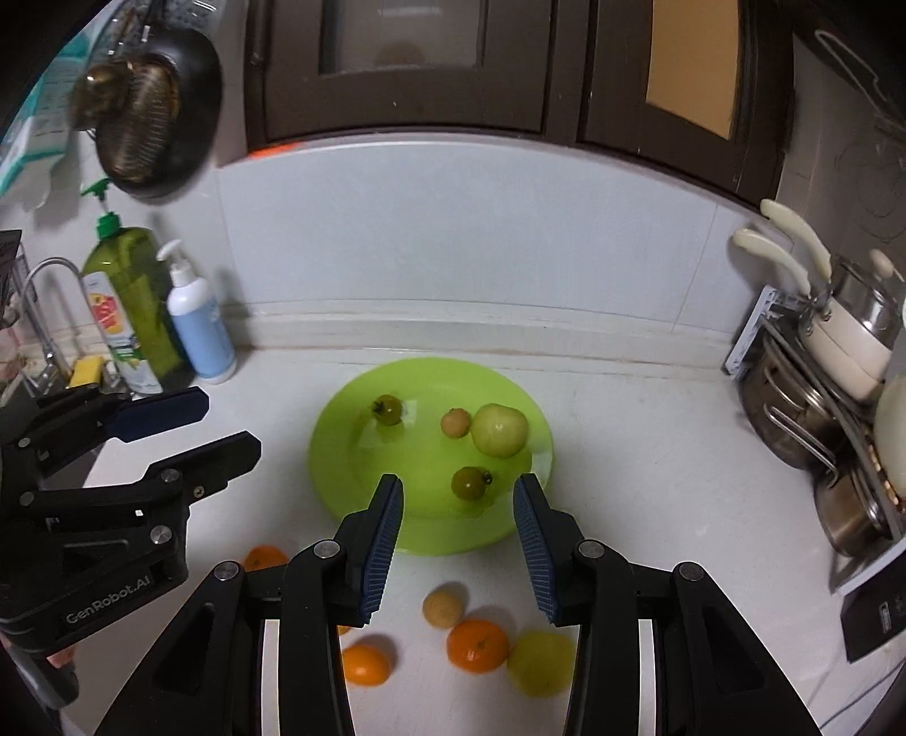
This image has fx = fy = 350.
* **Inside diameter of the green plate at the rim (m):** 0.200
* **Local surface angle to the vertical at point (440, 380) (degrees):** 68
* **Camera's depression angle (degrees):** 40
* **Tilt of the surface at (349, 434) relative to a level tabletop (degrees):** 23
